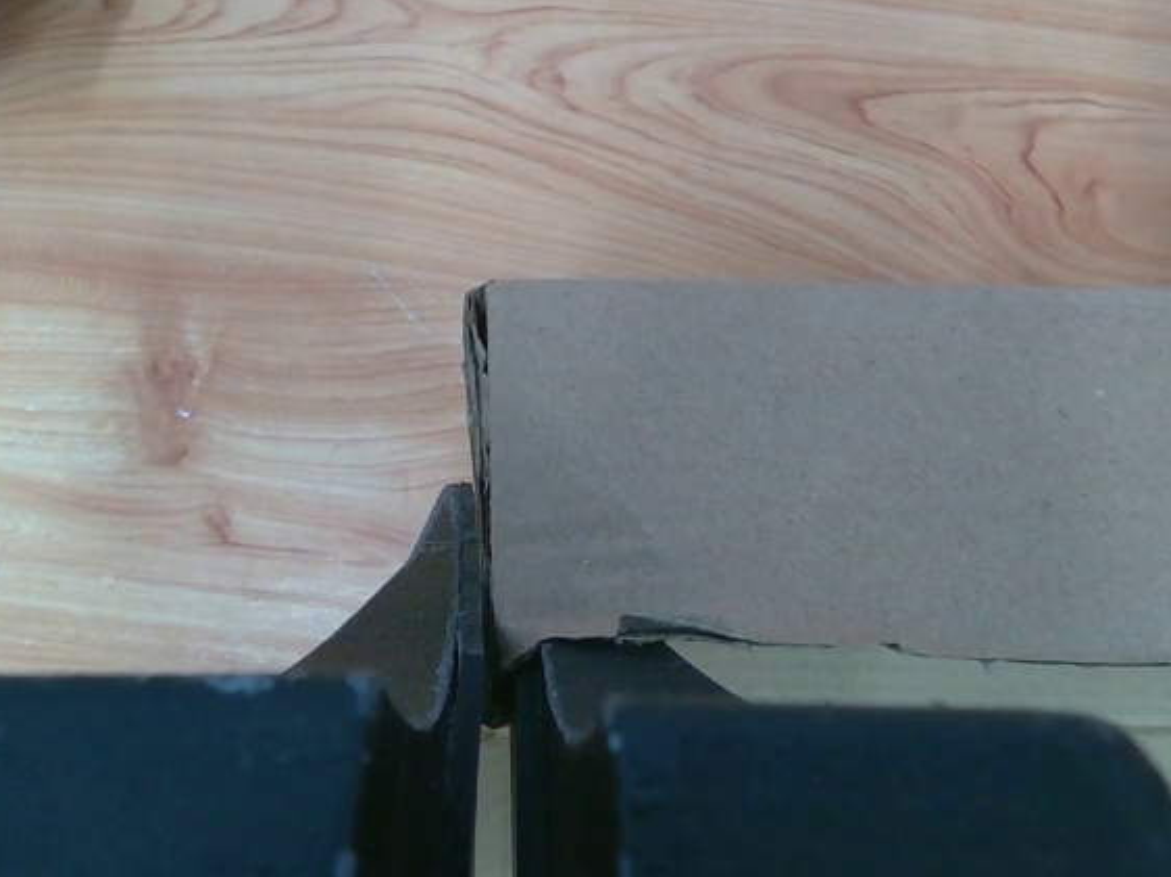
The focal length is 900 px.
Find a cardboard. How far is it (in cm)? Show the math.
Location: (1028, 475)
Endpoints: (919, 653), (923, 288)
Apparent size = √((923 − 919)² + (653 − 288)²) = 365 px
Real size ≈ 4.1 cm
Distance from the camera = focal length × real size ÷ apparent size = 900 × 4.1 ÷ 365 = 10.1 cm
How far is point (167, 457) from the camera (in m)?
0.198
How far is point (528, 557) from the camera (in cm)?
9.4
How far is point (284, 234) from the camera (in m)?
0.206
